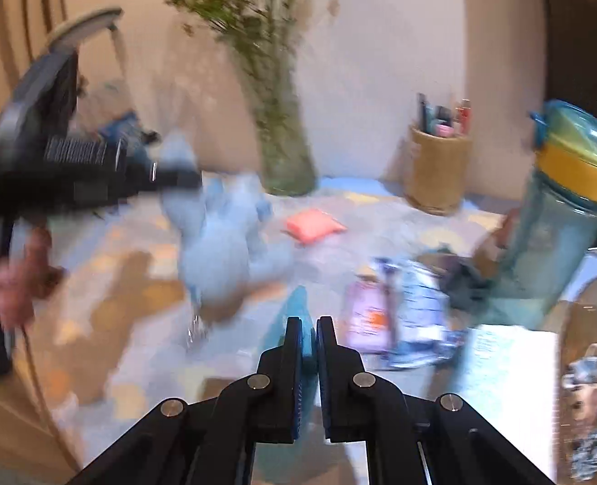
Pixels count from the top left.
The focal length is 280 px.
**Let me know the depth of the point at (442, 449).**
approximately 5.0 centimetres

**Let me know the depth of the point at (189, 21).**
approximately 35.6 centimetres

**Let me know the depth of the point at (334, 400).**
approximately 7.4 centimetres

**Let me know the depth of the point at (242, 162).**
approximately 57.0 centimetres

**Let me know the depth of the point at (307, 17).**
approximately 31.1 centimetres

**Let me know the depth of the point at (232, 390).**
approximately 7.3 centimetres

